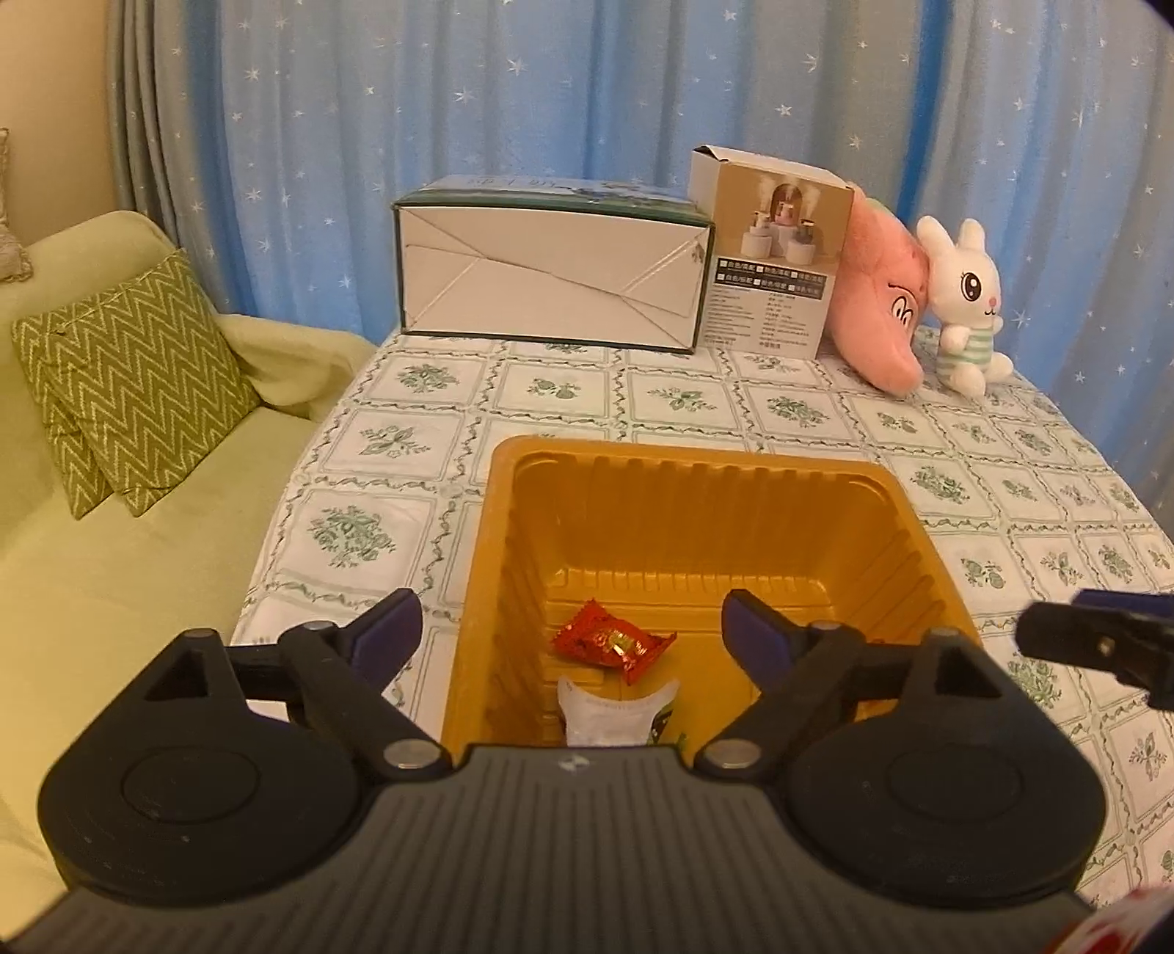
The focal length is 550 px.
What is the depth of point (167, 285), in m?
0.776
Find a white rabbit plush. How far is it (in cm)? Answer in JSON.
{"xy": [962, 309], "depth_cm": 44.2}
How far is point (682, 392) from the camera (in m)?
0.438
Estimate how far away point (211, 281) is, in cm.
98.7
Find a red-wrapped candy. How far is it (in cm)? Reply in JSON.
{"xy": [613, 643], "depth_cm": 23.3}
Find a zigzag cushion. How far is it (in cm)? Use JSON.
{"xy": [132, 388], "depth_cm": 70.6}
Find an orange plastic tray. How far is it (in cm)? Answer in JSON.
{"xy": [690, 470], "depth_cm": 26.3}
